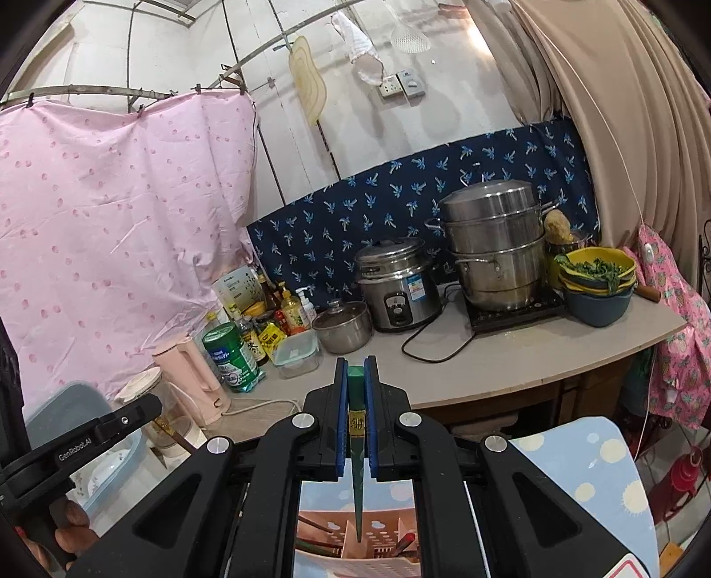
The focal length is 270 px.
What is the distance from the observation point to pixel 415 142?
0.968 m

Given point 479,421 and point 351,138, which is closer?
point 479,421

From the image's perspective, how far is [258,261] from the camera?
1234 millimetres

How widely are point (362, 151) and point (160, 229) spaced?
2.753ft

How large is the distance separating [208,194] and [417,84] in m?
0.939

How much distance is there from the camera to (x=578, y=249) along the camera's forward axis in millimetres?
609

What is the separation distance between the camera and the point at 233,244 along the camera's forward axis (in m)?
1.074

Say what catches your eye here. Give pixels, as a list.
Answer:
- green chopstick (357,440)
- blue patterned cloth (587,485)

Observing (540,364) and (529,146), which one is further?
(529,146)

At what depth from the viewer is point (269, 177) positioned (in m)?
1.159

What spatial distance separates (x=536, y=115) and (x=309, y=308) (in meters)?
1.244

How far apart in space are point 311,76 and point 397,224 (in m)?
0.655

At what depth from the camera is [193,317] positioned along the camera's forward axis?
33.25 inches

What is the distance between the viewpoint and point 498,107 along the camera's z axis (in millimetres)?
818

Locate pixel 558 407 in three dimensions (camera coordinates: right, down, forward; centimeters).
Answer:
(61.7, 33.4, 63.0)

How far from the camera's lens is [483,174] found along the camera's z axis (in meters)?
0.847

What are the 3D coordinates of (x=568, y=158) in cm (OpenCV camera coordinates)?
(75.8, -50.3, 67.2)
